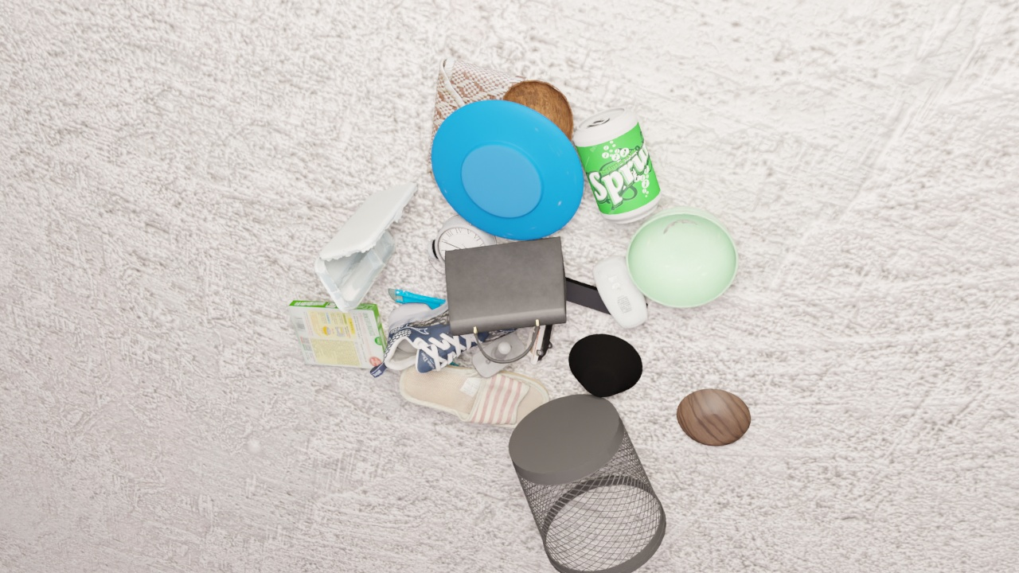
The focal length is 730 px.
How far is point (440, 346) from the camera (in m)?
1.12
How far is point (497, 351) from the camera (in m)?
1.15
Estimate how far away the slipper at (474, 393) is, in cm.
125.4
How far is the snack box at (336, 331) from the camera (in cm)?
132.0
